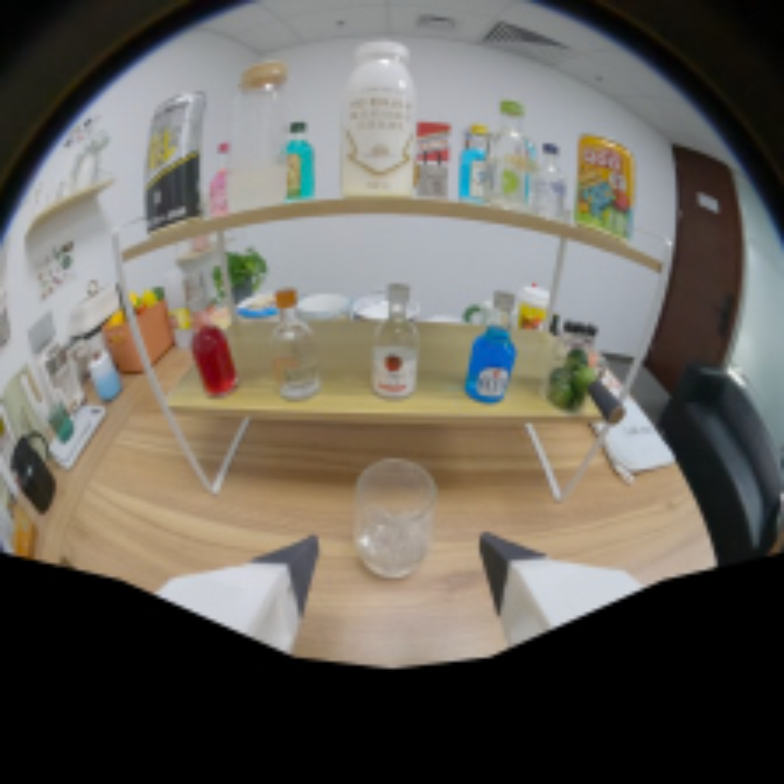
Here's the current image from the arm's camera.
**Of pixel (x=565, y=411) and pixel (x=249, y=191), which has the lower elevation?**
Of pixel (x=565, y=411) and pixel (x=249, y=191), pixel (x=565, y=411) is lower.

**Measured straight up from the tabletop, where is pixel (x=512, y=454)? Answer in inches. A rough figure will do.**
Pixel (x=512, y=454) is 0 inches above the tabletop.

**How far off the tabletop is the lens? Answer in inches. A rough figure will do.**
The camera is 13 inches above the tabletop.

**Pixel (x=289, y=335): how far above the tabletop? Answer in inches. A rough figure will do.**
Measured up from the tabletop, pixel (x=289, y=335) is at 9 inches.

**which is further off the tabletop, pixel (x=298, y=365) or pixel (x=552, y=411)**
Of pixel (x=298, y=365) and pixel (x=552, y=411), pixel (x=298, y=365) is higher.

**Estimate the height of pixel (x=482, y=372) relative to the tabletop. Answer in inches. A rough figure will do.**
Pixel (x=482, y=372) is 8 inches above the tabletop.

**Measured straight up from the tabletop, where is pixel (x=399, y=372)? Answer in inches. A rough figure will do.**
Pixel (x=399, y=372) is 7 inches above the tabletop.

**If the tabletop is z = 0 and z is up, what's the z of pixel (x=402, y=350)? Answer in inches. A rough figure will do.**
Pixel (x=402, y=350) is 8 inches above the tabletop.

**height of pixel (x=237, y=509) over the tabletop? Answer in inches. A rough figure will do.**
Pixel (x=237, y=509) is 0 inches above the tabletop.

